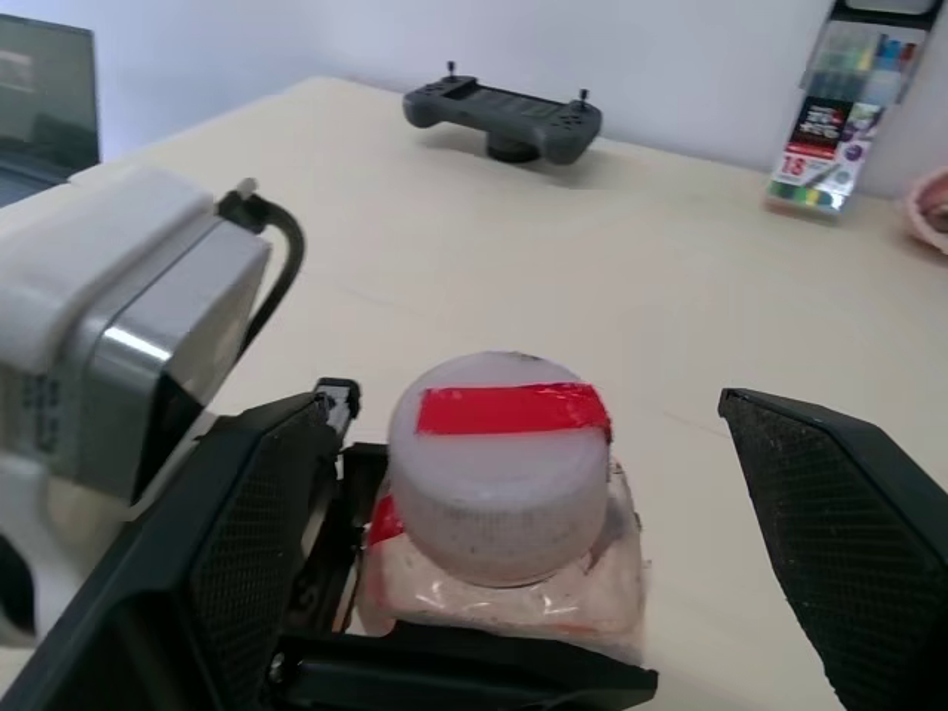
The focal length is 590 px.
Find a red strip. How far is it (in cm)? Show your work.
Location: (554, 406)
Opposite edges: (421, 407), (607, 412)
Span in pixels = sqrt((607 - 421)^2 + (412 - 407)^2) = 186 px
Actual span ≈ 3.0 cm
Distance from the camera = focal length * actual span / span in pixels = 590 * 3.0 / 186 = 9.5 cm
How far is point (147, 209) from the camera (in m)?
0.09
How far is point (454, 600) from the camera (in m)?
0.10
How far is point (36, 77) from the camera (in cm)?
85.4
